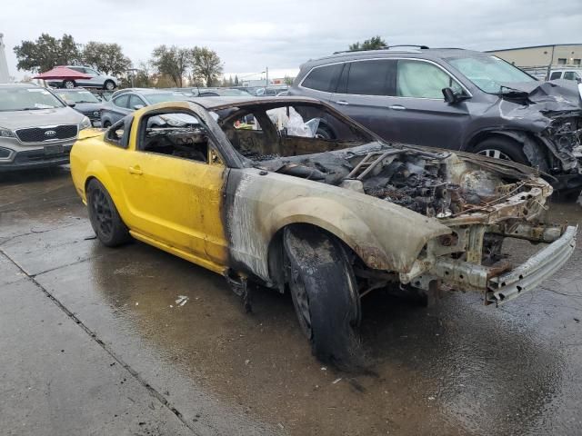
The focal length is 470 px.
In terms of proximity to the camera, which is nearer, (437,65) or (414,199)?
(414,199)

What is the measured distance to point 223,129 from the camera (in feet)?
12.1

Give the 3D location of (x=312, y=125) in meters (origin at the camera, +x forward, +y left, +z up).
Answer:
(6.83, -0.31, 1.34)

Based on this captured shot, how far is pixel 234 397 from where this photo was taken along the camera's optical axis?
2621mm

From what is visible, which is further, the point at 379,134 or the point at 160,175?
the point at 379,134

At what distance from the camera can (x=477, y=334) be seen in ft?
10.3

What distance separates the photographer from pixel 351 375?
275cm

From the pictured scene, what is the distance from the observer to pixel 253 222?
10.2ft

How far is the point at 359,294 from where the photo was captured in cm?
287

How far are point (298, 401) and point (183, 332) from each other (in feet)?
3.62

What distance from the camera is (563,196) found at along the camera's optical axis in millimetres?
6043

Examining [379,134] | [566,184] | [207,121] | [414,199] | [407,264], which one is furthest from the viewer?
[379,134]

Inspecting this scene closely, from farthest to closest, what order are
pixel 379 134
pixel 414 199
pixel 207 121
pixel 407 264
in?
pixel 379 134 > pixel 207 121 > pixel 414 199 > pixel 407 264

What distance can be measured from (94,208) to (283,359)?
9.71 feet

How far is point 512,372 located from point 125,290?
2.99 meters

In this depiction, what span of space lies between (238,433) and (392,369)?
0.99m

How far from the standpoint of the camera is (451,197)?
9.57ft

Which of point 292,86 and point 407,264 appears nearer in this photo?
point 407,264

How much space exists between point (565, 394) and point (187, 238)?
2.68 metres

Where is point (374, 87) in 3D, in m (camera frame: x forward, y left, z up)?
(6.81, -1.21, 1.89)

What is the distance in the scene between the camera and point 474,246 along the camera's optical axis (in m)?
2.61

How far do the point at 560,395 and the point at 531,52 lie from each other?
2344 cm

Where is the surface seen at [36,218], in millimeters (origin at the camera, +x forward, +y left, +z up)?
(6293, 3408, -6)
